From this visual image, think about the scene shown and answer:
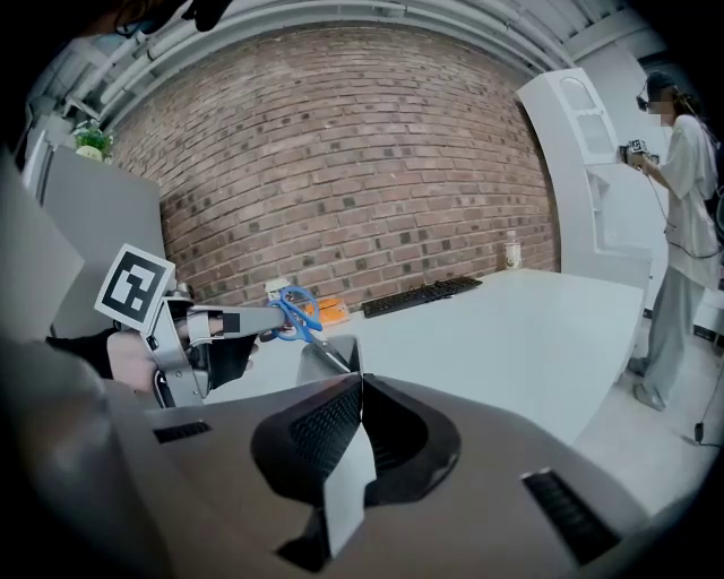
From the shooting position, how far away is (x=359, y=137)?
1.740 feet

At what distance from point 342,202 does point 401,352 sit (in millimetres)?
528

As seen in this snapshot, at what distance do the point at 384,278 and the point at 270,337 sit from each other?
46.2cm

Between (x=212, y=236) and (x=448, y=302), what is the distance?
898mm

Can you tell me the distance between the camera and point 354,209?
1.926ft

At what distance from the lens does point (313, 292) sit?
62.3 centimetres

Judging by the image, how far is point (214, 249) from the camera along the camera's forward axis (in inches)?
21.09

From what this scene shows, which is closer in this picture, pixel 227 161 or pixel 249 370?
pixel 249 370

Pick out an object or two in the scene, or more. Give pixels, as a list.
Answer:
- person (679, 225)

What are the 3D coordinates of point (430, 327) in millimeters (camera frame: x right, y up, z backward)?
(165, -90, -397)

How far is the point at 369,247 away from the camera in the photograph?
619 millimetres

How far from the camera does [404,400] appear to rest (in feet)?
0.232

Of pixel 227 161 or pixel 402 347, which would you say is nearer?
pixel 402 347

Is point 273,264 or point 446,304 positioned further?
point 273,264

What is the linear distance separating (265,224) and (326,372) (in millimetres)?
566

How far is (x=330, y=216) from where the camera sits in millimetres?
580

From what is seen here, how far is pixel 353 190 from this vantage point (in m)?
0.571

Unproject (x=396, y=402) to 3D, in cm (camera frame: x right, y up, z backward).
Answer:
(1.6, -5.2, -7.0)
